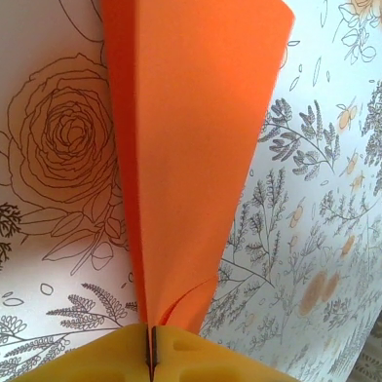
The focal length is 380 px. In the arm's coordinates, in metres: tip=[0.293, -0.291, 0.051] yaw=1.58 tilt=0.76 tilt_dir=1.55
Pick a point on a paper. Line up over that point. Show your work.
Paper: pixel (189, 117)
Where the gripper would land: (69, 278)
Gap right in the image ≈ 0.046 m
Gap up in the image ≈ 0.043 m
Image right, in the arm's axes = (cos(yaw), sin(yaw)) = (cos(1.58), sin(1.58)) = (-0.009, 1.000)
Image up, in the arm's axes = (-sin(yaw), cos(yaw)) = (-1.000, -0.009)
Move = gap right · image right + gap up · image up = 0.046 · (-0.009, 1.000) + 0.043 · (-1.000, -0.009) = (-0.043, 0.046) m
New position = tip + move = (0.293, -0.291) + (-0.043, 0.046) = (0.250, -0.245) m
Length of the move = √((-0.043)² + 0.046²) = 0.063 m
Lined up to begin with (within 0.02 m)? 0.063 ≥ 0.02, so no
